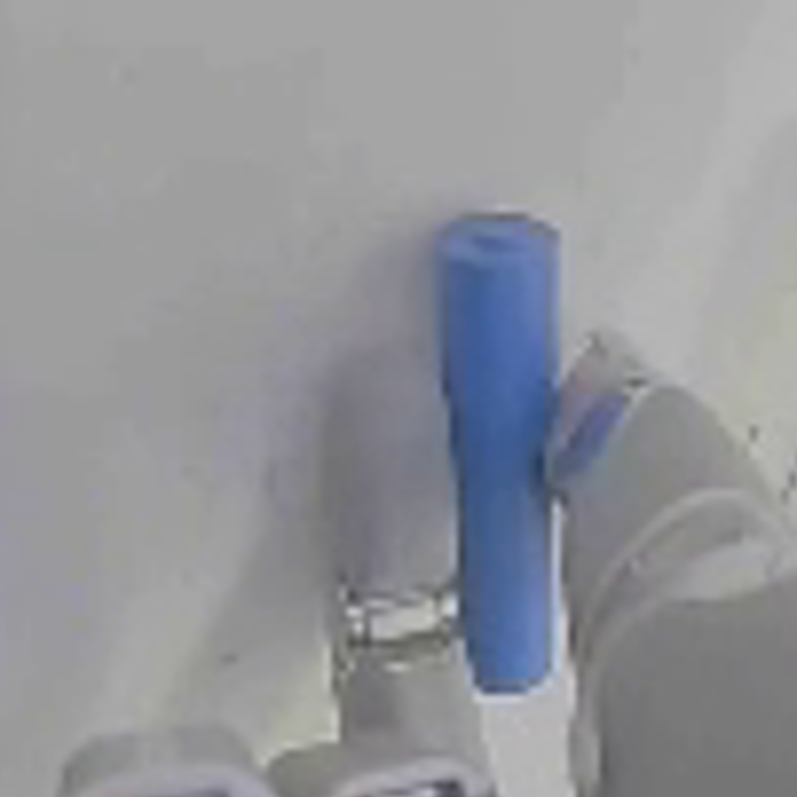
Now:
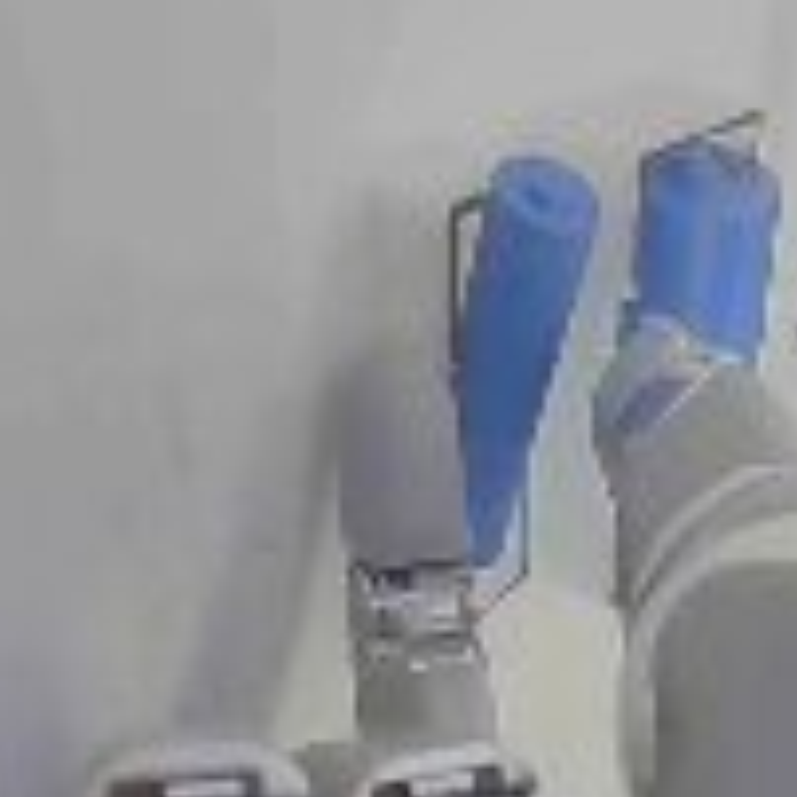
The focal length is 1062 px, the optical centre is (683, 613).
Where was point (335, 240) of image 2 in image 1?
[750, 159]
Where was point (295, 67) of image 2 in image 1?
[777, 6]
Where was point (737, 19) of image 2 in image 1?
out of view
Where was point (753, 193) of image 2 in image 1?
out of view
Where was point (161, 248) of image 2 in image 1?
[643, 83]
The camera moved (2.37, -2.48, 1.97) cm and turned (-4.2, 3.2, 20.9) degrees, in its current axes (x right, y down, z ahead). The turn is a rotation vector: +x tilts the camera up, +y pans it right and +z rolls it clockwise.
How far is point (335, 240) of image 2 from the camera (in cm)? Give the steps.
Match in image 1: (750, 159)
Lens distortion: too large to triangulate
Estimated depth: about 12.6 cm
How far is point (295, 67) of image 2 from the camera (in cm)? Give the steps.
Match in image 1: (777, 6)
Lens distortion: too large to triangulate
Estimated depth: about 11.2 cm
